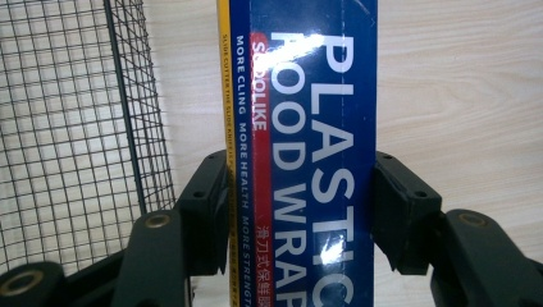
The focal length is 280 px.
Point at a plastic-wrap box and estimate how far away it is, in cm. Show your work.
Location: (299, 45)
Opposite edges: (228, 153), (374, 153)
Size in pixels = 374 - 228 = 146 px
Actual size: about 4.5 cm
Distance = focal length * actual size / size in pixels = 280 * 4.5 / 146 = 8.6 cm
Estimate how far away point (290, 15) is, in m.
0.08
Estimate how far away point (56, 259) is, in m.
0.24
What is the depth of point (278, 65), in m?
0.08
